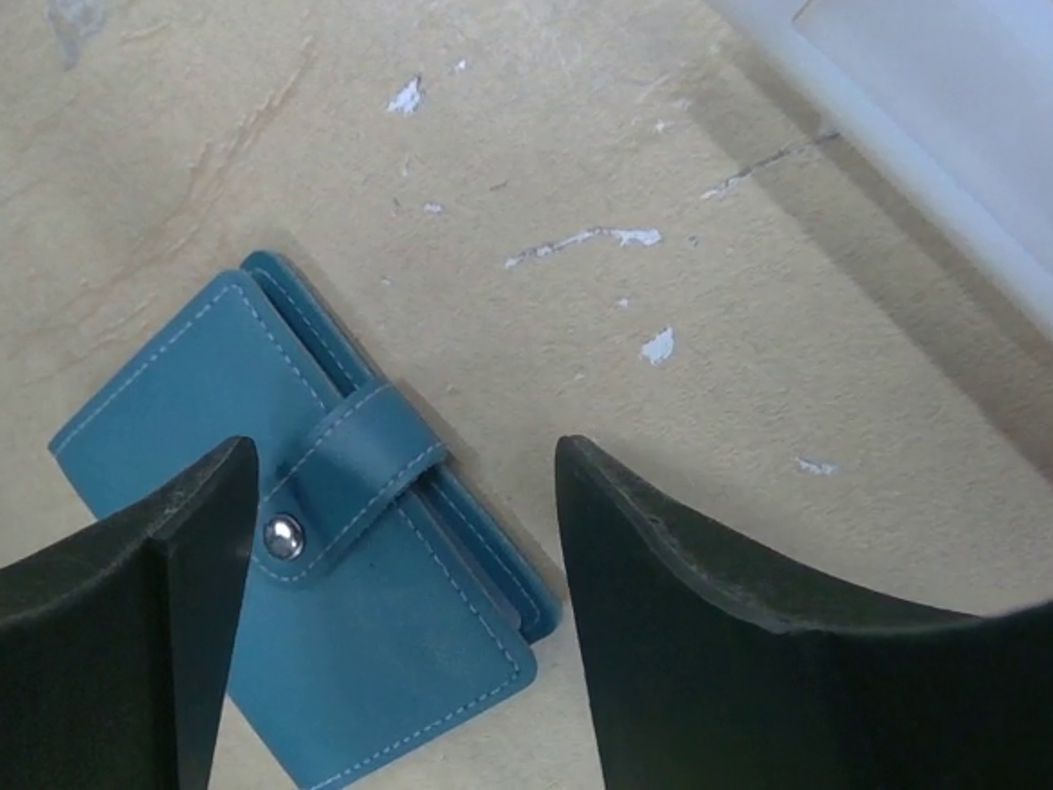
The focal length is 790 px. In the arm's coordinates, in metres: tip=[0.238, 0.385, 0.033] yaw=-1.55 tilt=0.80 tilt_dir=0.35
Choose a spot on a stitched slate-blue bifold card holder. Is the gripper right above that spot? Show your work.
Stitched slate-blue bifold card holder: pixel (177, 401)
Where the gripper would land: (412, 444)
Gap right in the image ≈ -0.054 m
Gap up in the image ≈ 0.005 m
Image right, in the arm's axes = (cos(yaw), sin(yaw)) = (cos(-1.55), sin(-1.55)) = (0.021, -1.000)
Image up, in the arm's axes = (-sin(yaw), cos(yaw)) = (1.000, 0.021)
Move = gap right × image right + gap up × image up = -0.054 × (0.021, -1.000) + 0.005 × (1.000, 0.021) = (0.004, 0.054) m
Target = tip + move = (0.238, 0.385) + (0.004, 0.054) = (0.242, 0.439) m
Length of the move = √(0.004² + 0.054²) = 0.054 m
Lined up (within 0.02 m)? 0.054 ≥ 0.02, so no
